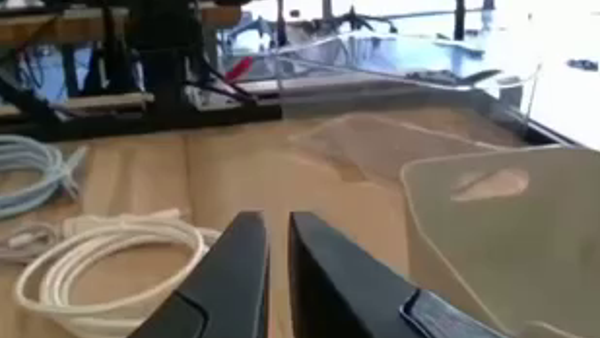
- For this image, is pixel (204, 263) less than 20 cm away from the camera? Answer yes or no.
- Yes.
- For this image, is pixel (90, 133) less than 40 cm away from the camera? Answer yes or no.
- No.
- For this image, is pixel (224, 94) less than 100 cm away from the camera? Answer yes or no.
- Yes.
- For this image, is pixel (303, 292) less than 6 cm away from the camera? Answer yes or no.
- No.
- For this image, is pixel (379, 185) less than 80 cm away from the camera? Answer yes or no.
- Yes.
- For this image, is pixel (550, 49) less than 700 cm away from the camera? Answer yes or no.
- Yes.
